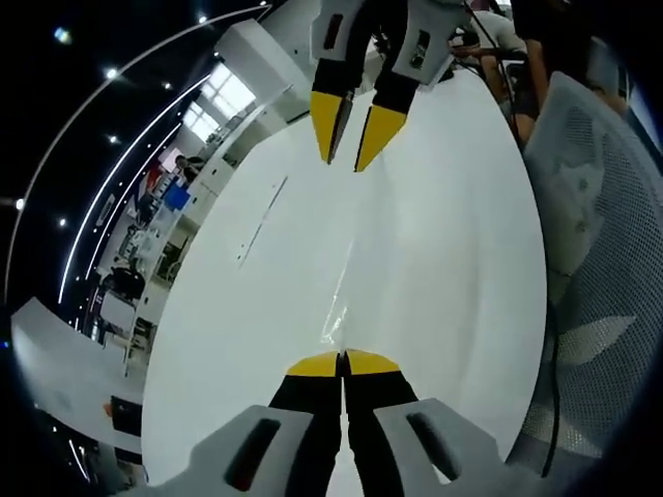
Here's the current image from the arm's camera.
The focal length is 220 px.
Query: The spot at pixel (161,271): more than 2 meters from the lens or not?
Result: yes
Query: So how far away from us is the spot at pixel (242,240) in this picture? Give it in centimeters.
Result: 58 centimeters
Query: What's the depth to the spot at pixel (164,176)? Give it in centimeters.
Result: 437 centimeters
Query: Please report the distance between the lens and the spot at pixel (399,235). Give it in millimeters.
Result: 307 millimeters
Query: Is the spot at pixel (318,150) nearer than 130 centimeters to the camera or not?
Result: yes
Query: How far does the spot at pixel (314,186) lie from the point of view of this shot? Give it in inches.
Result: 20 inches
